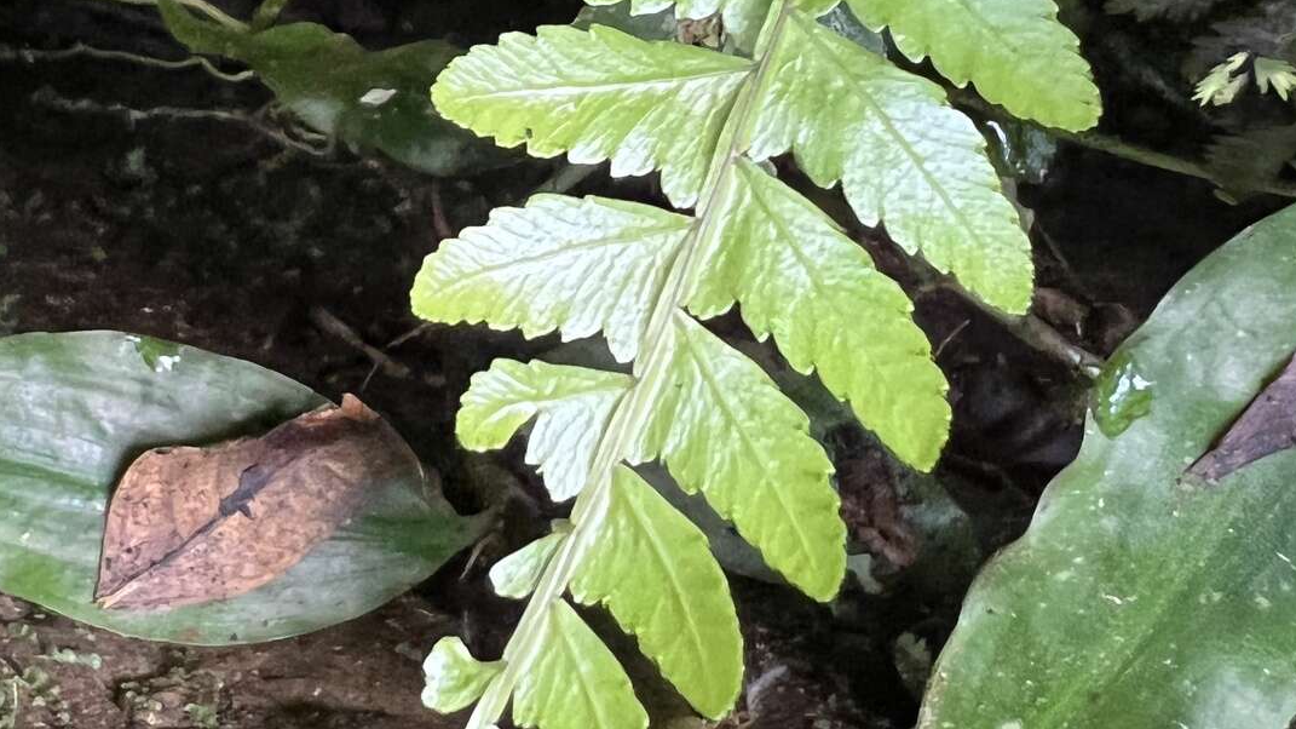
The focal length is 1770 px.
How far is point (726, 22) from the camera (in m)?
0.195
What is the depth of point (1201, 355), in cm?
21.8
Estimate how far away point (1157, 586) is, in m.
0.218
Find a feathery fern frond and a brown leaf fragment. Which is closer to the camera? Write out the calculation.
Feathery fern frond: at (767, 21), depth ~ 19.2 cm
Brown leaf fragment: at (242, 507), depth ~ 24.8 cm
Compare the depths: 19.2 < 24.8
Closer: feathery fern frond
